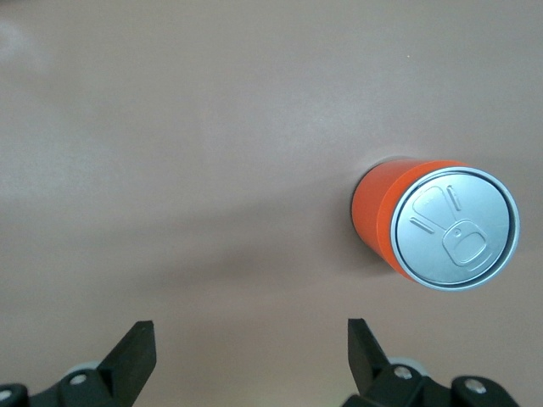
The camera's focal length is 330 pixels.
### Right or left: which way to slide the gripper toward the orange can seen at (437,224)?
right

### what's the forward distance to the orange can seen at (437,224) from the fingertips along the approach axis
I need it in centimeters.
26.0

